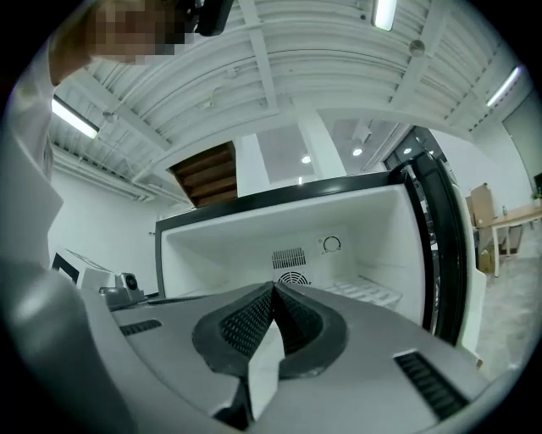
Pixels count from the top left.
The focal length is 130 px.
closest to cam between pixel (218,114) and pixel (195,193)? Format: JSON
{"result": "pixel (218,114)"}
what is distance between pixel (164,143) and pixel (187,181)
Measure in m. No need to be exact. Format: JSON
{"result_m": 1.1}
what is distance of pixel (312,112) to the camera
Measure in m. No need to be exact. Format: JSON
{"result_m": 1.5}
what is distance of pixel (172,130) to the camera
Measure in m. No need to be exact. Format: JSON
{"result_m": 1.7}
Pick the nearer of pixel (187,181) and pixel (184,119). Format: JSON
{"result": "pixel (184,119)"}
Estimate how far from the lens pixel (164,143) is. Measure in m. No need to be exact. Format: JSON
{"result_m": 1.8}
